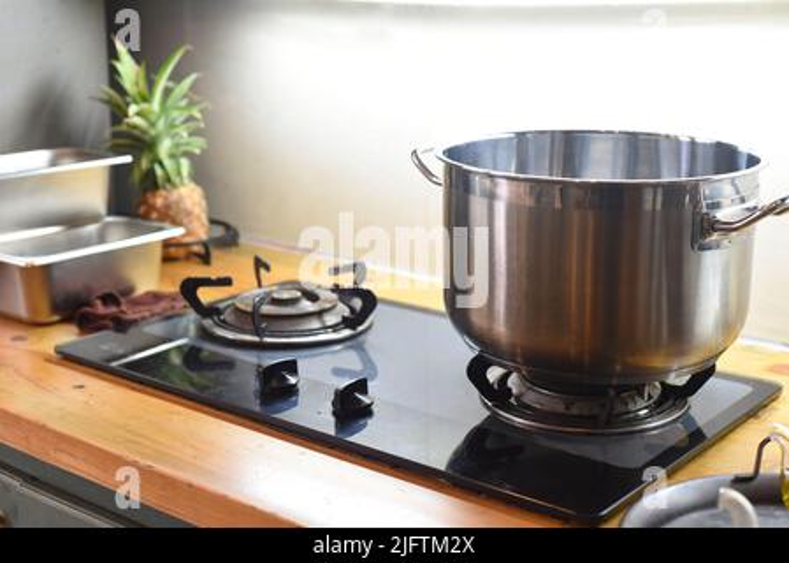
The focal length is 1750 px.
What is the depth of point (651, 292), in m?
1.657
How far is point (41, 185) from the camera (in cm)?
218.9
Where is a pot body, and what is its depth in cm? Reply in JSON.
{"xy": [596, 252], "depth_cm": 165.2}
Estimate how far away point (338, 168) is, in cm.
244.6
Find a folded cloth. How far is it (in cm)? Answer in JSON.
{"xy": [125, 310], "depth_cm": 212.7}
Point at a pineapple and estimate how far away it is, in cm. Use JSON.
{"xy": [160, 143], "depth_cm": 238.0}
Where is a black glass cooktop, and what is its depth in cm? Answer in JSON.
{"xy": [420, 409], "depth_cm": 181.1}
